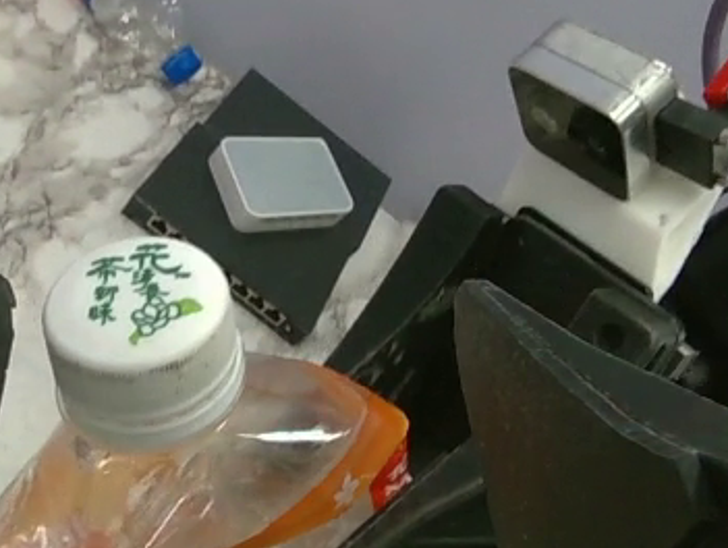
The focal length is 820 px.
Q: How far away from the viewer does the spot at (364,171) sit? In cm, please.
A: Roughly 70.2 cm from the viewpoint.
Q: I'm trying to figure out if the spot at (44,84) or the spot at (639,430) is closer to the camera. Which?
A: the spot at (639,430)
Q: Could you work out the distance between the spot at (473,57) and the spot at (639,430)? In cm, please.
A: roughly 60.4 cm
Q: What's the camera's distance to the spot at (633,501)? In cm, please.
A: About 8.2 cm.
